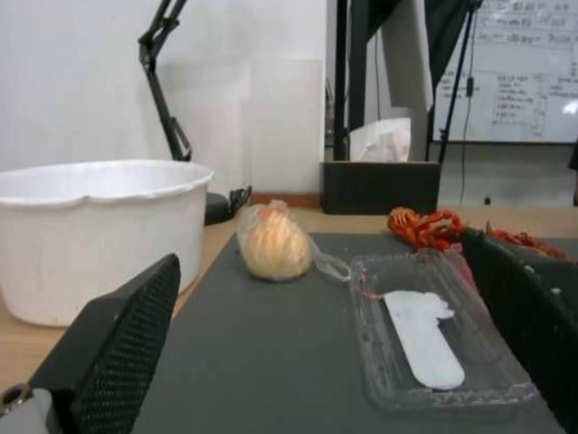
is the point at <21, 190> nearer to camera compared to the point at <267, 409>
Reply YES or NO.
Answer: NO
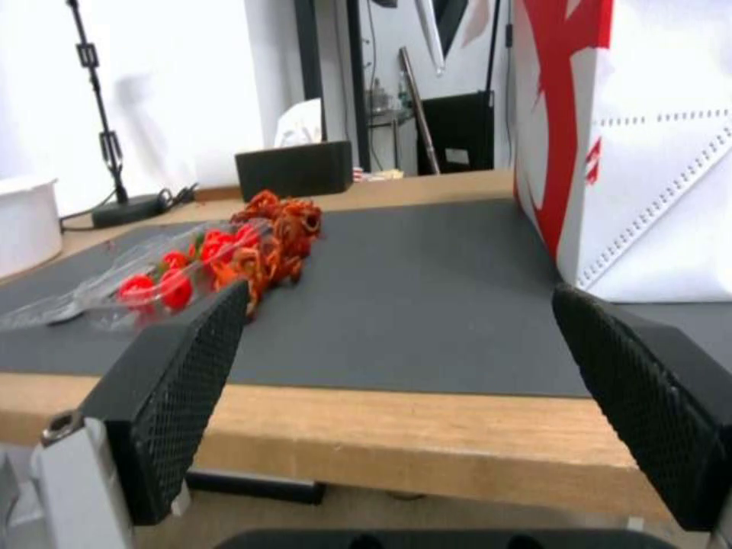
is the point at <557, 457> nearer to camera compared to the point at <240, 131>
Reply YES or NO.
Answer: YES
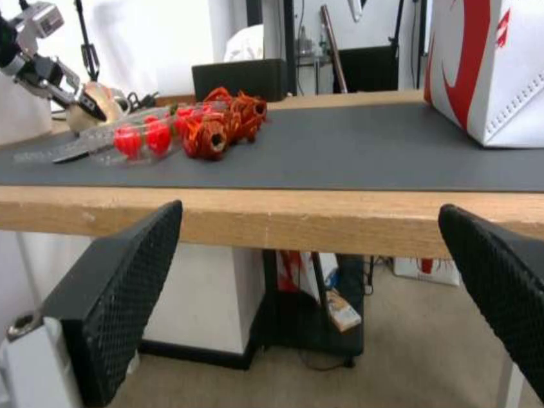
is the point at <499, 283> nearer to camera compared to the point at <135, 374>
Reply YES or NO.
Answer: YES
